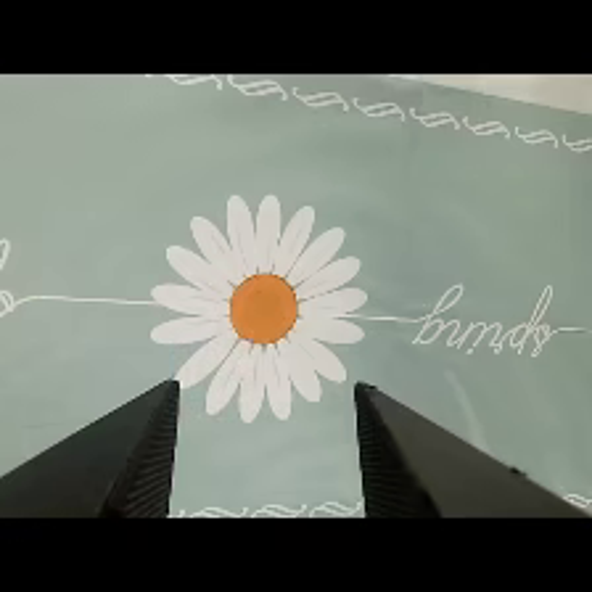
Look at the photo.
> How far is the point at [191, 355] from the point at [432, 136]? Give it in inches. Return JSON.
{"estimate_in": 7.1}
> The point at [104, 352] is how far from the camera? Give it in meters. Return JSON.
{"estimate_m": 0.313}
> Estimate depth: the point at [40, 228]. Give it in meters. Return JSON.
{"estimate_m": 0.298}
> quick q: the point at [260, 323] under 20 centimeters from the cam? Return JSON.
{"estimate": false}
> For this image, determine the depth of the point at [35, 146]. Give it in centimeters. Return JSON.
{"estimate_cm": 29.4}
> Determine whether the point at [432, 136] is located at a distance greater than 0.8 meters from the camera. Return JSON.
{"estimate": false}
